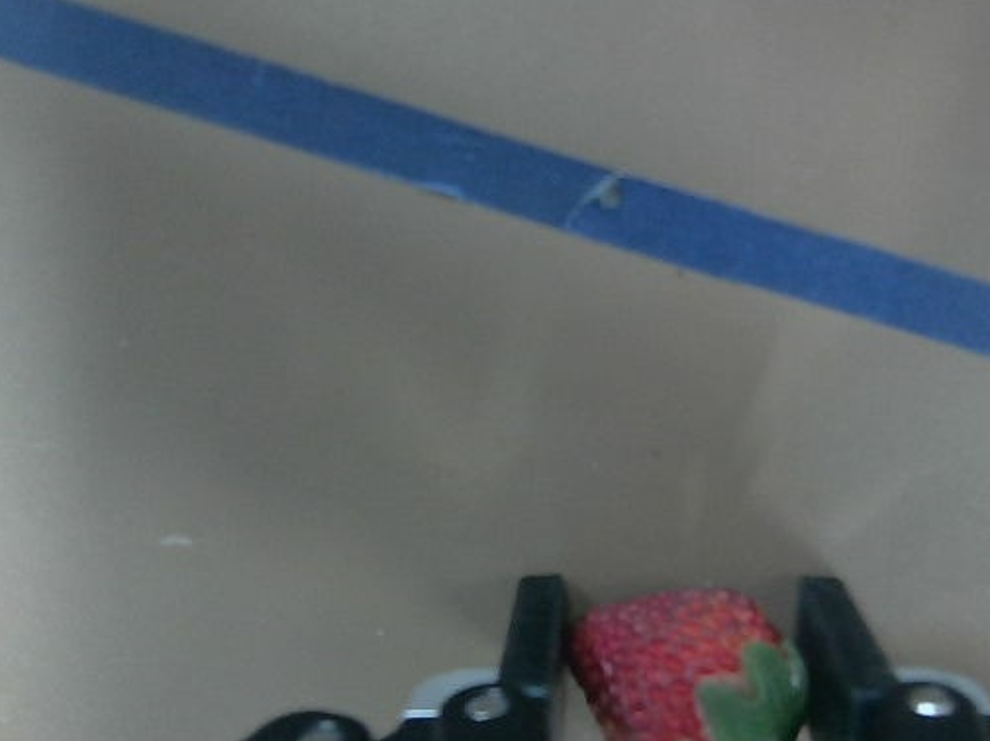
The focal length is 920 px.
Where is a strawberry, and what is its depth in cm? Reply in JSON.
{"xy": [693, 685], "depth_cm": 12.7}
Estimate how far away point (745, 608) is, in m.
0.14
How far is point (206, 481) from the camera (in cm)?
14.2
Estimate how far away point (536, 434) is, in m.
0.14
